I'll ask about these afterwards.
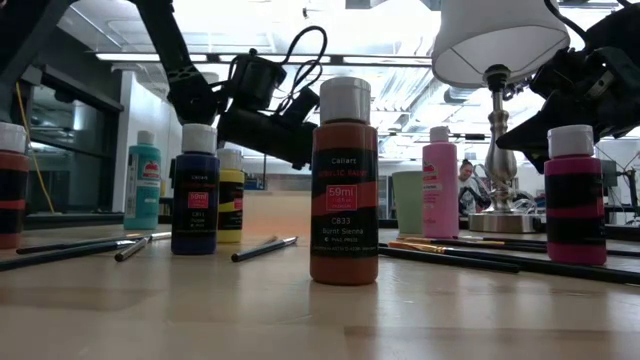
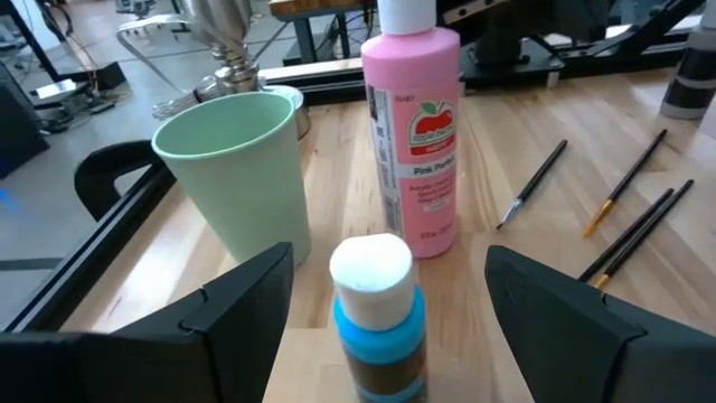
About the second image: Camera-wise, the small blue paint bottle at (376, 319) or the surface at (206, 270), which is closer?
The small blue paint bottle at (376, 319)
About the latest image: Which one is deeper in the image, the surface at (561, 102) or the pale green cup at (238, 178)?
The surface at (561, 102)
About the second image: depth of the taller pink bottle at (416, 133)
188 millimetres
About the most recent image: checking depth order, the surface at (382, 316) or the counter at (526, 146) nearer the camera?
The surface at (382, 316)
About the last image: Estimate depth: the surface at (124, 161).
356 millimetres
